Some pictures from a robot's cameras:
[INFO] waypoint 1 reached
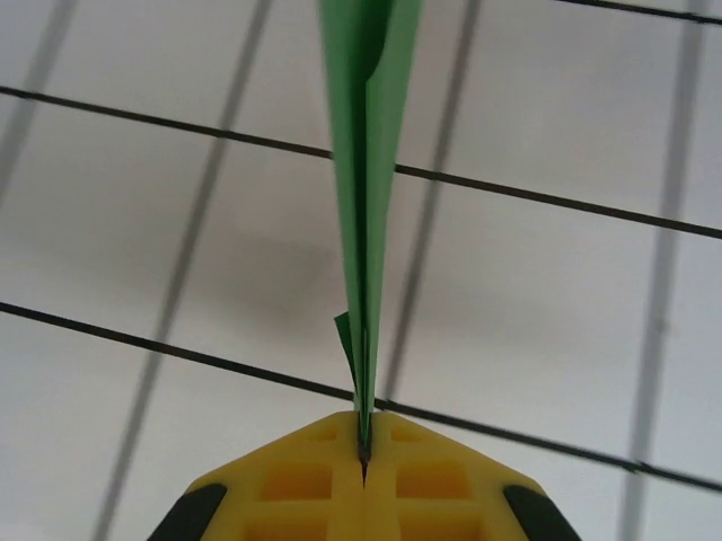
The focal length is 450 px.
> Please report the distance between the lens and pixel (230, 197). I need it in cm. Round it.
20 cm
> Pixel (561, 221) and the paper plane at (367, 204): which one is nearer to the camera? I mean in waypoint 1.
the paper plane at (367, 204)
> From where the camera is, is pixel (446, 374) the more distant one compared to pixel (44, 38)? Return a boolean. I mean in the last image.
false
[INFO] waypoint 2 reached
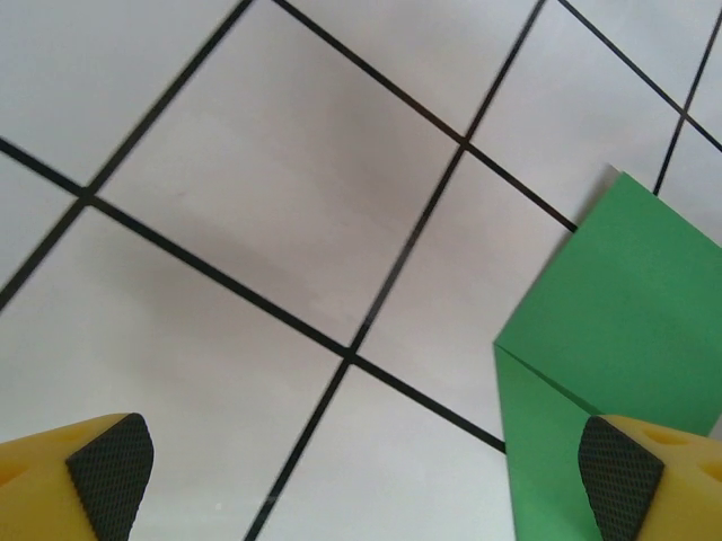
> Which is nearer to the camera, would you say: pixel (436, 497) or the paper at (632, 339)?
pixel (436, 497)
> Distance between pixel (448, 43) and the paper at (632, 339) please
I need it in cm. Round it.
16 cm
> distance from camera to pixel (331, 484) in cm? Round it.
15 cm
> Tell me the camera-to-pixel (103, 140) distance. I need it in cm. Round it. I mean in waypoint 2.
14 cm
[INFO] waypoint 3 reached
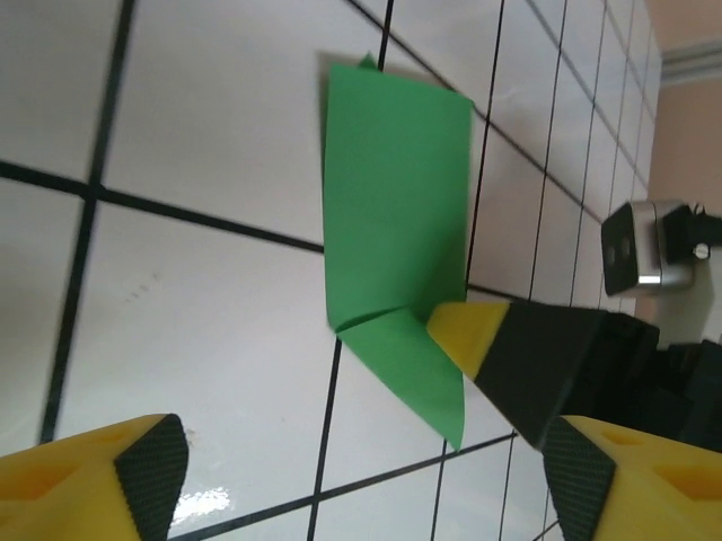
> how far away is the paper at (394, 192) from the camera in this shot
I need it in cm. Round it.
20 cm
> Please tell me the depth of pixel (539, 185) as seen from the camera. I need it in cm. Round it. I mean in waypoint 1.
19 cm
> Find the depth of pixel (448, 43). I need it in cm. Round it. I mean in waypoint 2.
19 cm
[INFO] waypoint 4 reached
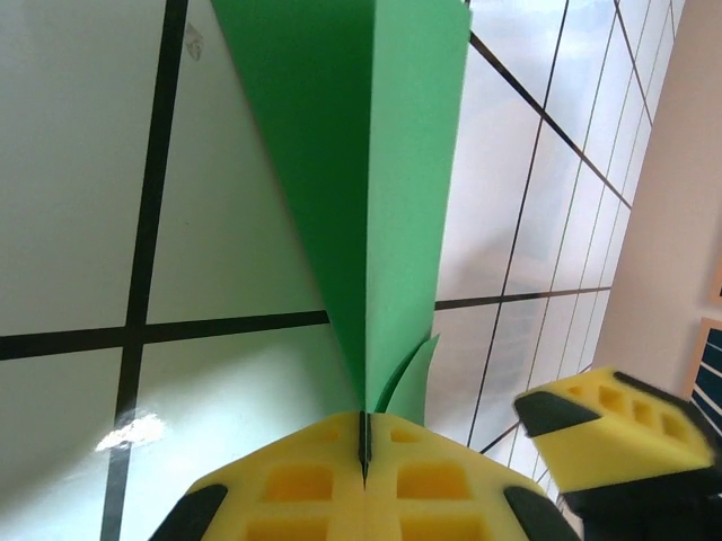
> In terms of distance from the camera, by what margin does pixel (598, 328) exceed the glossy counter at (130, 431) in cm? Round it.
45 cm
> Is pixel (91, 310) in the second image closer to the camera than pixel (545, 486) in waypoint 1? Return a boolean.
true
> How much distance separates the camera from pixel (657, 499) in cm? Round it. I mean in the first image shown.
17 cm
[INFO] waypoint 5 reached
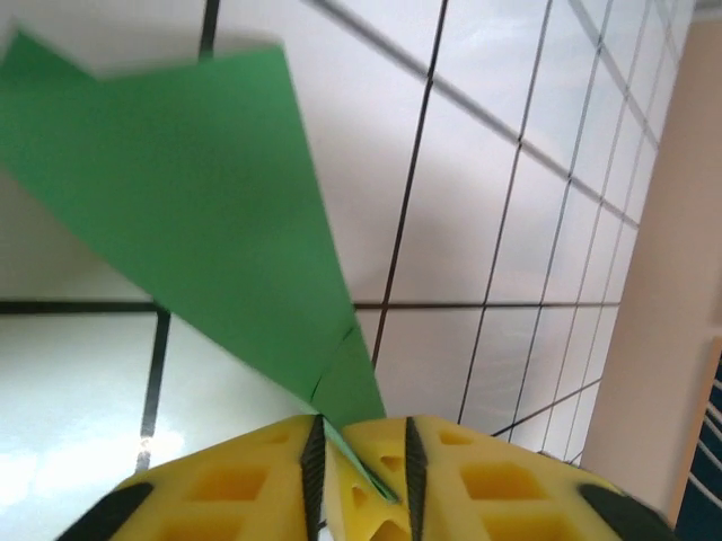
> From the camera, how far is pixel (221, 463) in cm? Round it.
7 cm
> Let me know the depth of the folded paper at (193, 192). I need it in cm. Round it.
12 cm
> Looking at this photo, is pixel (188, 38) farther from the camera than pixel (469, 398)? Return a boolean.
false
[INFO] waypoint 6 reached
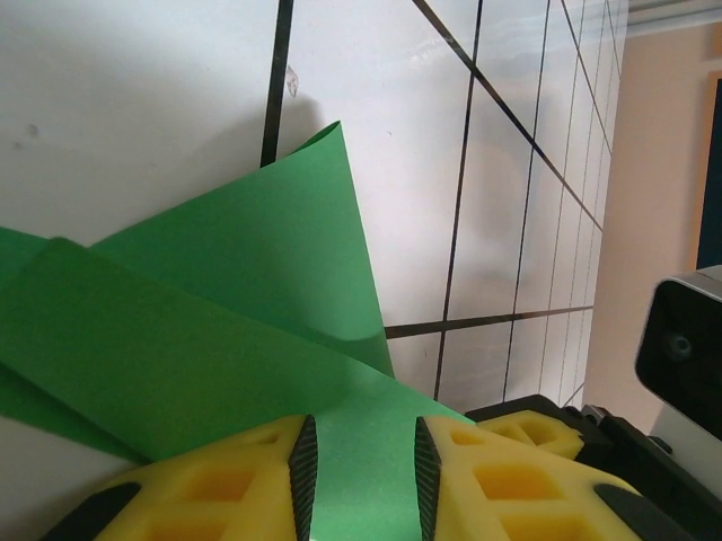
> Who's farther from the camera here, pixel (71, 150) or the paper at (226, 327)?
the paper at (226, 327)
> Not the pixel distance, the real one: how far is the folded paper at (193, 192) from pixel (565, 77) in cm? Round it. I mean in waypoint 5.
28 cm
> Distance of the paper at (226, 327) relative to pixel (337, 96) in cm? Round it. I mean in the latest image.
6 cm
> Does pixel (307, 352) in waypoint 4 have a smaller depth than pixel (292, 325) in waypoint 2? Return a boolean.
true
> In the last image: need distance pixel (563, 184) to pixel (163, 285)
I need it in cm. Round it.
34 cm
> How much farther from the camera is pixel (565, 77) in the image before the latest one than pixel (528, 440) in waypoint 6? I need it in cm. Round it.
15 cm
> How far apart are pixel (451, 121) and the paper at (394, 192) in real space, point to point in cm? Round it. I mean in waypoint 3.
6 cm
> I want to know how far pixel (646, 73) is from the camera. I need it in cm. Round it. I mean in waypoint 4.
43 cm
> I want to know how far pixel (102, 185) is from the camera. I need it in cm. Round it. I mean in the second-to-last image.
11 cm
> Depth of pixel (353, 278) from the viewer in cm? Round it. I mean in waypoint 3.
19 cm
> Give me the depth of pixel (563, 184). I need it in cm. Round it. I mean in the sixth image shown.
34 cm
